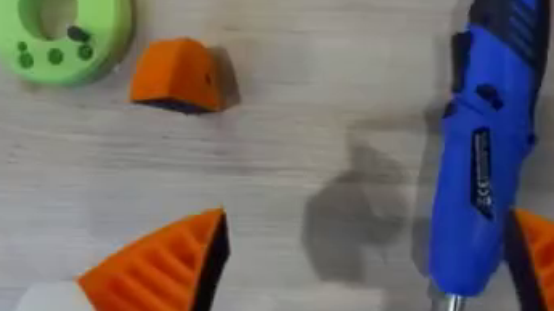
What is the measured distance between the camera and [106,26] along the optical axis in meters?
0.377

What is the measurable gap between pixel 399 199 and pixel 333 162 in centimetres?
4.8

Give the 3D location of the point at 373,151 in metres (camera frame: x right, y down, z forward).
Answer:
(0.061, -0.003, 0.366)

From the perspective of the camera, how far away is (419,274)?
360 mm

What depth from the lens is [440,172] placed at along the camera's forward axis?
0.327 meters

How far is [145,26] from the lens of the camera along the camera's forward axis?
15.55 inches

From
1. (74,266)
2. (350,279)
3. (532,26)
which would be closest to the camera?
(532,26)

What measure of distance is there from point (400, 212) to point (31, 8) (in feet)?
0.863

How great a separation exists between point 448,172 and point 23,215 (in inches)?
10.98

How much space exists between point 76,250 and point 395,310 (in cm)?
21.3

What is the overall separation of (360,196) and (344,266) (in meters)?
0.047

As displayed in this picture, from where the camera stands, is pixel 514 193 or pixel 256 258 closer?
pixel 514 193

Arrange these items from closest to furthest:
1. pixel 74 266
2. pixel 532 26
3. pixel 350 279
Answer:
pixel 532 26 < pixel 350 279 < pixel 74 266

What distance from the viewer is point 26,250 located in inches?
16.25

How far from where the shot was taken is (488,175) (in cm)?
31.0

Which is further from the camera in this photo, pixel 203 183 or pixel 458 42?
pixel 203 183

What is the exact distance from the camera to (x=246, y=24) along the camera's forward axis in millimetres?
382

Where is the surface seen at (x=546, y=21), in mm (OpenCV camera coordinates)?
(151, -76, 318)

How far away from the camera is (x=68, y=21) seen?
403 millimetres

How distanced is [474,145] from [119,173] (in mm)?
227

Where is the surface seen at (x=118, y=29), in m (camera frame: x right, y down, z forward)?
(-0.094, -0.076, 0.380)

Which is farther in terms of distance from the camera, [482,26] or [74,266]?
[74,266]

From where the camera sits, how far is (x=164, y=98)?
1.000 ft
